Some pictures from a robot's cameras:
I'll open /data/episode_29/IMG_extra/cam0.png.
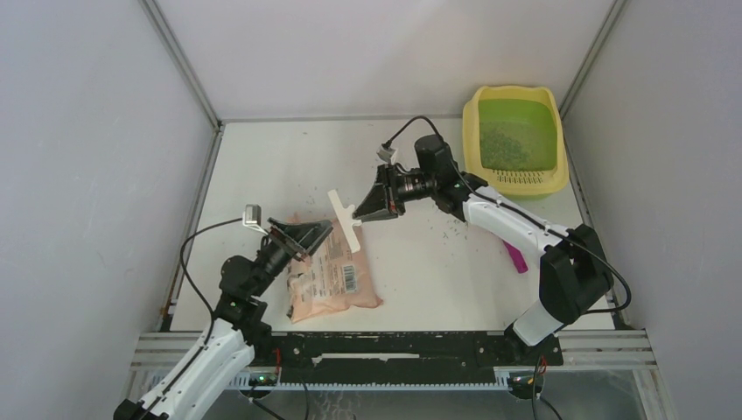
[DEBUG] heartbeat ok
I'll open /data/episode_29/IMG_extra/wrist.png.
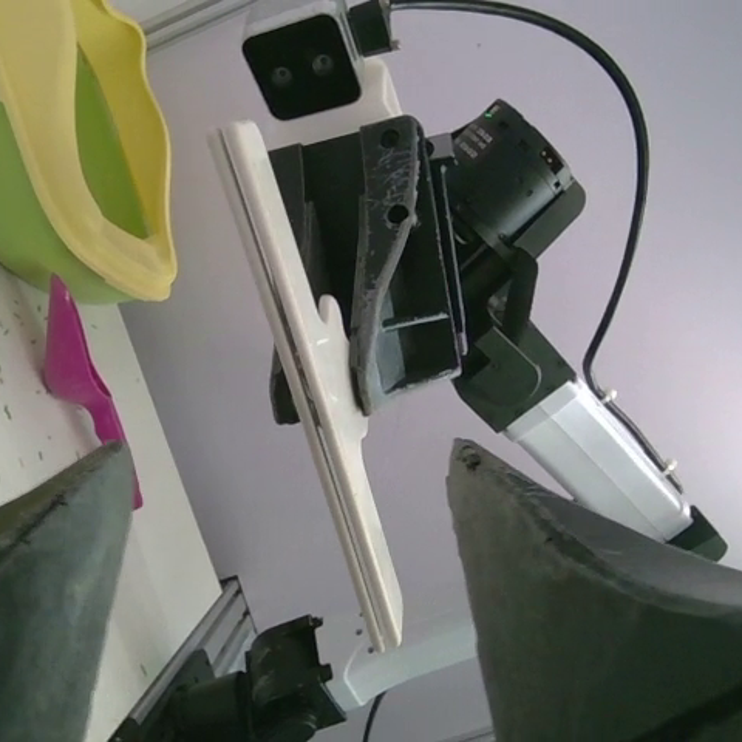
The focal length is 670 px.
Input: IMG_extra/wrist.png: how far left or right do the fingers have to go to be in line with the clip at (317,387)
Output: right: 0.7 centimeters
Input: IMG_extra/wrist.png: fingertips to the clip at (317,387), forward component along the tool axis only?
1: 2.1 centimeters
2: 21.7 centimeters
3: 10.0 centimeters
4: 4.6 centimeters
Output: 1
